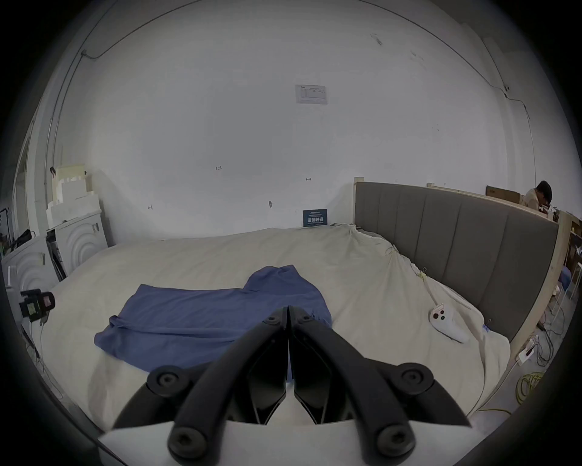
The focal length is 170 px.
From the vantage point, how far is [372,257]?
64.9cm

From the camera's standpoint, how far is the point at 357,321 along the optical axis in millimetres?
366

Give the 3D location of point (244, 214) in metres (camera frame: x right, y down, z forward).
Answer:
(-0.328, -0.130, 1.171)

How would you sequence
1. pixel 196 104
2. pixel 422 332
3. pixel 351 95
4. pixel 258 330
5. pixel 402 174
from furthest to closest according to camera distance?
pixel 402 174, pixel 351 95, pixel 196 104, pixel 422 332, pixel 258 330

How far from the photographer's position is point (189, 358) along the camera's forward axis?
0.273 metres

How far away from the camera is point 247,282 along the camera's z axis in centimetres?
50.3

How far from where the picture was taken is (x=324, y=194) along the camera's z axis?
118.6 cm

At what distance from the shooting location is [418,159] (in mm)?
1155

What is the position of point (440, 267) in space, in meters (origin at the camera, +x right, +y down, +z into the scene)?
(0.484, 0.109, 0.415)

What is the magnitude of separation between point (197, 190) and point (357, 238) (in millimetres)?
1085

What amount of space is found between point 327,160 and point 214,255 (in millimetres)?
940

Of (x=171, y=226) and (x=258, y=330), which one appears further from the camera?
(x=171, y=226)

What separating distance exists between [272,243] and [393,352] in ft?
2.428

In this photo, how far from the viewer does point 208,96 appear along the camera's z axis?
0.881 m

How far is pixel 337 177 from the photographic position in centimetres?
115.8

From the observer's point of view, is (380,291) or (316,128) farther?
(316,128)

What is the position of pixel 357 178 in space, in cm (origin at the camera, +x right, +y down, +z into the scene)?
(45.8, -37.8, 109.1)

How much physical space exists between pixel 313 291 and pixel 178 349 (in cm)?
40.3

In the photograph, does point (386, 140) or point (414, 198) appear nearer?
point (414, 198)

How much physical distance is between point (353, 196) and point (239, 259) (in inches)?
35.15

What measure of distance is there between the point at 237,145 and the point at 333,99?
2.509 feet

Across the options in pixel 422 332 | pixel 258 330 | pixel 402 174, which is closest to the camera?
pixel 258 330

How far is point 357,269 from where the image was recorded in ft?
1.898
